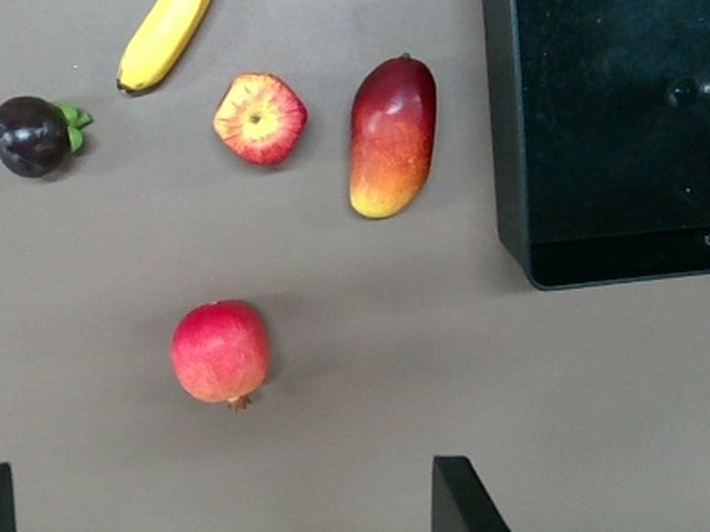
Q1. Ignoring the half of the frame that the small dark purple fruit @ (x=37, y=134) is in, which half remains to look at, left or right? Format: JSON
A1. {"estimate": "right"}

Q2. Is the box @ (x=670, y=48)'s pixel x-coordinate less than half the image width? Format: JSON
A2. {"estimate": "no"}

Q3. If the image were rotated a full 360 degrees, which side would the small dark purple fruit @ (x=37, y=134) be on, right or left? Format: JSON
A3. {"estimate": "left"}

